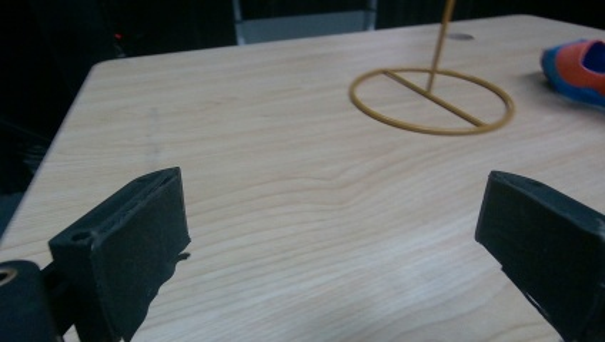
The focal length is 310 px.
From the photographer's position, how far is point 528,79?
1.180 feet

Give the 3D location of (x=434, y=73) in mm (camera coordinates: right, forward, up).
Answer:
(131, 307, 98)

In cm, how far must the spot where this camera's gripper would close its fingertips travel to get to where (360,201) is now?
9.2

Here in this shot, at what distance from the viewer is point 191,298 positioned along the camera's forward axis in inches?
5.84

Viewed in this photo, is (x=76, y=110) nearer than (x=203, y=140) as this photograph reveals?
No

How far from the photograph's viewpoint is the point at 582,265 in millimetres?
63

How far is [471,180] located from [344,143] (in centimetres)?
9.7

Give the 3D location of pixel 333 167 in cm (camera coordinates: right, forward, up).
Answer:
(2.3, 22.9, 0.3)

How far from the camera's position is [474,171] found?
22.2cm

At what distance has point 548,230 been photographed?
70 millimetres

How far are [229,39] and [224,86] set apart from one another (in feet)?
4.775

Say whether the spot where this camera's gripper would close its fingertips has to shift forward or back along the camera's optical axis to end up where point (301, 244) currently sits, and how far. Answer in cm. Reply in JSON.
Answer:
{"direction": "forward", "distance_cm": 5.9}

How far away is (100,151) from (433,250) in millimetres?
259

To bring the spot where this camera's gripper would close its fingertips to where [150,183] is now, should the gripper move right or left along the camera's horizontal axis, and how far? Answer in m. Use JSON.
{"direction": "left", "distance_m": 0.048}

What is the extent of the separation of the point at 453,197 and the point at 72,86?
1.396 m

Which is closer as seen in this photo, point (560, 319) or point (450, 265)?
point (560, 319)

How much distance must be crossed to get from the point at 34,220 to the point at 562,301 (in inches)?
10.10

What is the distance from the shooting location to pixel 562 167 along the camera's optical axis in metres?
0.224

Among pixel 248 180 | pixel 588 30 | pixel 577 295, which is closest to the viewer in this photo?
pixel 577 295

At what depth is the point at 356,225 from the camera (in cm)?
18.3

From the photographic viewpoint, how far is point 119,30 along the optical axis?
164.3 centimetres

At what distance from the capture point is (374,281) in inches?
6.05

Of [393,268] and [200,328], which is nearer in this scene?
[200,328]

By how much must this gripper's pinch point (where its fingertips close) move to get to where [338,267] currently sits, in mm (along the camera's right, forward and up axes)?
(9, 47, -42)

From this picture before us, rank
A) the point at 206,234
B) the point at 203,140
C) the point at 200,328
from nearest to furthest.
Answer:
the point at 200,328
the point at 206,234
the point at 203,140

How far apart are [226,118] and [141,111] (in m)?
0.091

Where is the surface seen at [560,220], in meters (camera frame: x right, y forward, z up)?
(0.056, 0.067, -0.011)
